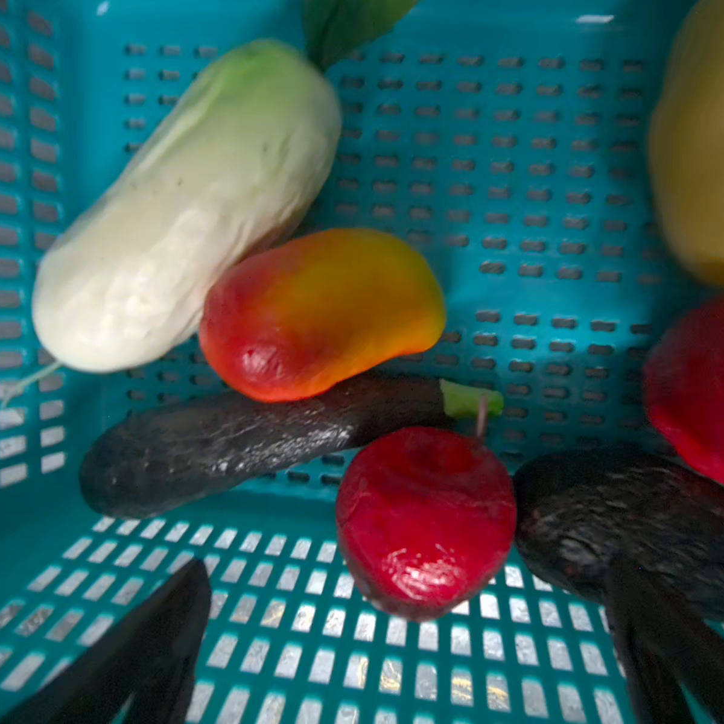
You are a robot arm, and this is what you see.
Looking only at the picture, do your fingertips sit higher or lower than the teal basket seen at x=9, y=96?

Lower.

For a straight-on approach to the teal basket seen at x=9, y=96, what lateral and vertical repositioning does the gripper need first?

143 mm left, 99 mm up.

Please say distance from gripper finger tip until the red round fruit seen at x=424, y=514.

26 mm.

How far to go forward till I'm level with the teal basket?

110 mm.

